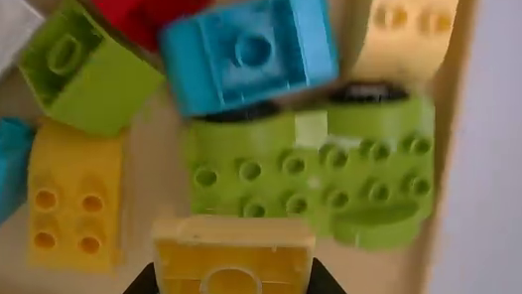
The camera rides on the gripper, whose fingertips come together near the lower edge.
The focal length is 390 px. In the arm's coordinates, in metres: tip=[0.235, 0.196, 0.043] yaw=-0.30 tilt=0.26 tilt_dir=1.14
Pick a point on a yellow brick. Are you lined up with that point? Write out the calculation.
Yellow brick: at (232, 242)
Where the gripper would land: (232, 282)
Gap right in the picture: about -0.001 m
Gap up in the picture: about 0.019 m
Picture right, in the arm's axes = (cos(yaw), sin(yaw)) = (cos(-0.30), sin(-0.30)) = (0.955, -0.296)
Picture up, in the arm's axes = (-sin(yaw), cos(yaw)) = (0.296, 0.955)
Move = gap right * picture right + gap up * picture up = -0.001 * (0.955, -0.296) + 0.019 * (0.296, 0.955) = (0.005, 0.018) m
New position = tip + move = (0.235, 0.196) + (0.005, 0.018) = (0.240, 0.214) m
Length of the move = sqrt(0.005^2 + 0.018^2) = 0.019 m
Lined up (within 0.02 m)? 0.019 < 0.02, so yes
